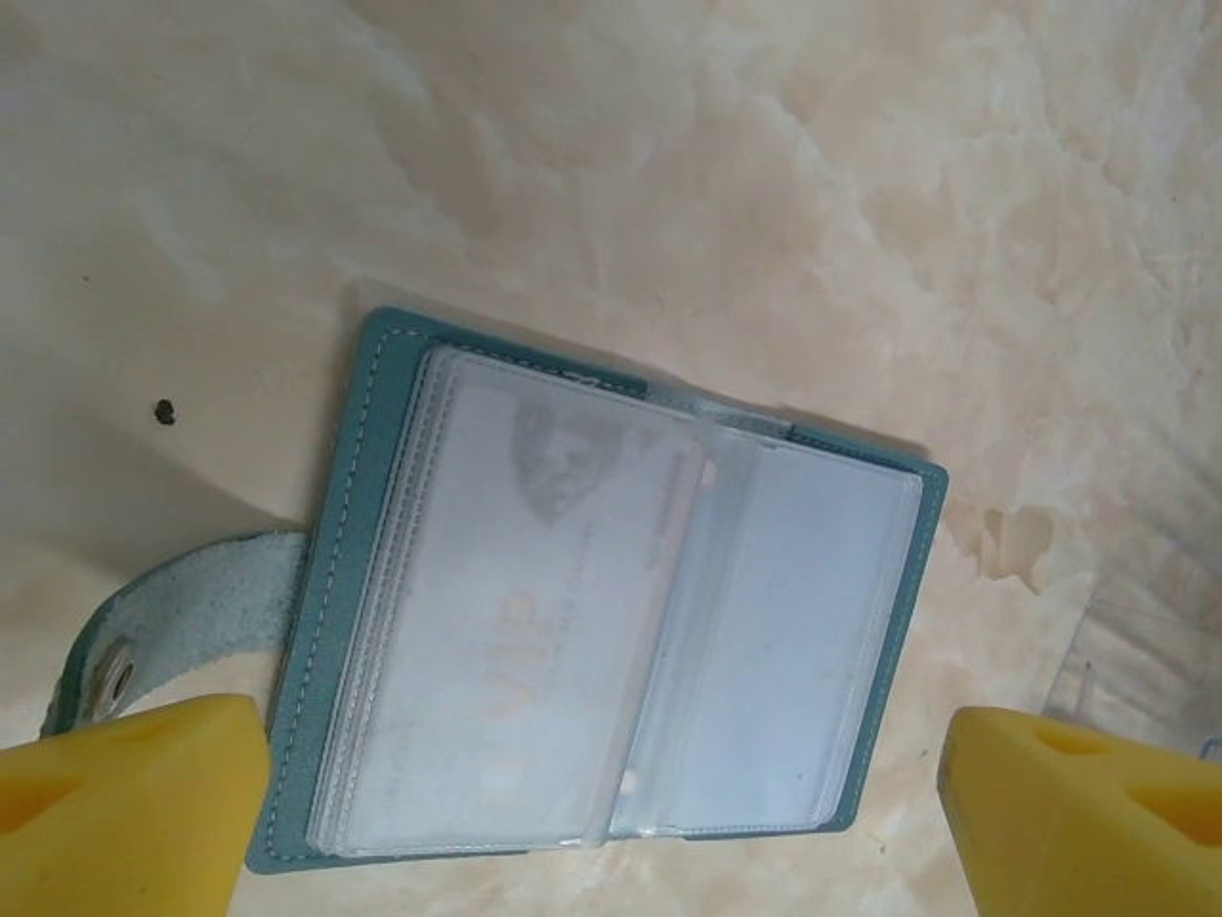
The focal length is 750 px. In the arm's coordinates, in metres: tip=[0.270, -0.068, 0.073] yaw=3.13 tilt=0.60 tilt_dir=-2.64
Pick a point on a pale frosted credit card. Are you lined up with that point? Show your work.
Pale frosted credit card: pixel (562, 486)
Spot straight below the gripper: (459, 610)
Gap right in the picture ≈ 0.023 m
Gap up in the picture ≈ 0.020 m
Picture right, in the arm's axes = (cos(yaw), sin(yaw)) = (cos(3.13), sin(3.13)) = (-1.000, 0.012)
Picture up, in the arm's axes = (-sin(yaw), cos(yaw)) = (-0.012, -1.000)
Move = gap right · picture right + gap up · picture up = 0.023 · (-1.000, 0.012) + 0.020 · (-0.012, -1.000) = (-0.023, -0.020) m
New position = tip + move = (0.270, -0.068) + (-0.023, -0.020) = (0.247, -0.088) m
Length of the move = √((-0.023)² + (-0.020)²) = 0.030 m
Lined up (within 0.02 m)? 0.030 ≥ 0.02, so no
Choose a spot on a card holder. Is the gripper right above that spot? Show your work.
Card holder: pixel (617, 602)
Spot straight below the gripper: (459, 610)
Gap right in the picture ≈ 0.034 m
Gap up in the picture ≈ -0.005 m
Picture right, in the arm's axes = (cos(yaw), sin(yaw)) = (cos(3.13), sin(3.13)) = (-1.000, 0.012)
Picture up, in the arm's axes = (-sin(yaw), cos(yaw)) = (-0.012, -1.000)
Move = gap right · picture right + gap up · picture up = 0.034 · (-1.000, 0.012) + (-0.005) · (-0.012, -1.000) = (-0.034, 0.005) m
New position = tip + move = (0.270, -0.068) + (-0.034, 0.005) = (0.236, -0.063) m
Length of the move = √((-0.034)² + 0.005²) = 0.034 m
Lined up (within 0.02 m)? 0.034 ≥ 0.02, so no
